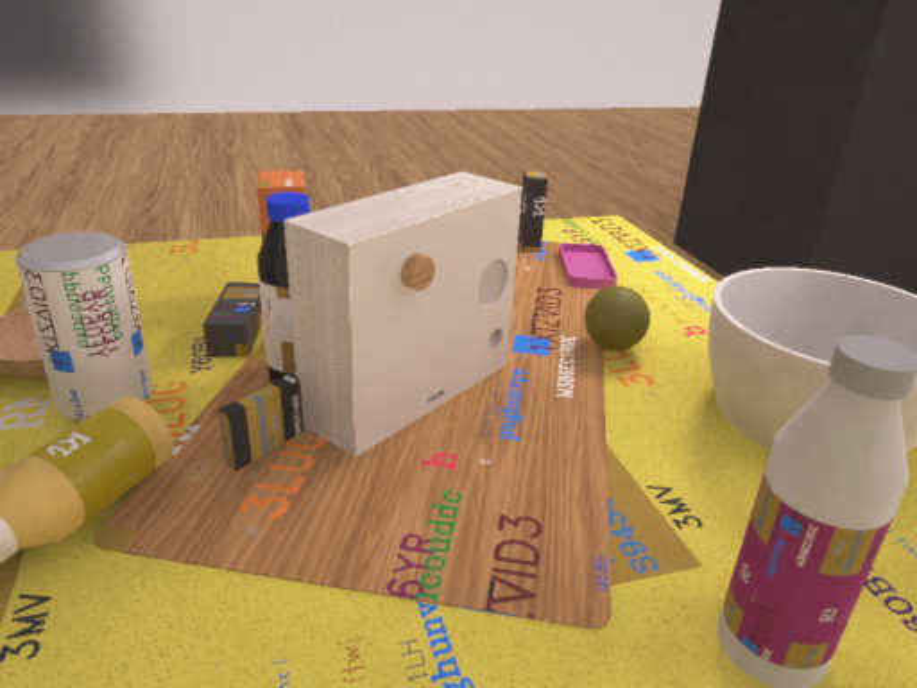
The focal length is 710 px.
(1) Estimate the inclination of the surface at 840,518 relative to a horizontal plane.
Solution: 90°
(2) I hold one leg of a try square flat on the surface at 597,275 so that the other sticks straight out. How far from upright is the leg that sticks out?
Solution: 6°
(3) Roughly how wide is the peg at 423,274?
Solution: 0.9 in
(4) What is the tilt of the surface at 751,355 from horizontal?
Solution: 86°
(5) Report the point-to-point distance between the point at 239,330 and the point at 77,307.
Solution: 5.5 in
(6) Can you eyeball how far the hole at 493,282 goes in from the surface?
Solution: 0.2 in
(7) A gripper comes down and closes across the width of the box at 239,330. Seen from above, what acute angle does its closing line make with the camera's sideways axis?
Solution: 5°
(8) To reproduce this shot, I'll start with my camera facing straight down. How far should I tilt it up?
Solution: 62°
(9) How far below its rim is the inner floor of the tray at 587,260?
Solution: 0.4 in
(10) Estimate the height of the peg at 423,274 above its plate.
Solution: 0.4 in
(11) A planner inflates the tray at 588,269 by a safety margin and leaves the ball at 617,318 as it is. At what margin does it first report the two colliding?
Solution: 4.0 in
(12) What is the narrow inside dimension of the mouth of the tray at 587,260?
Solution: 1.9 in
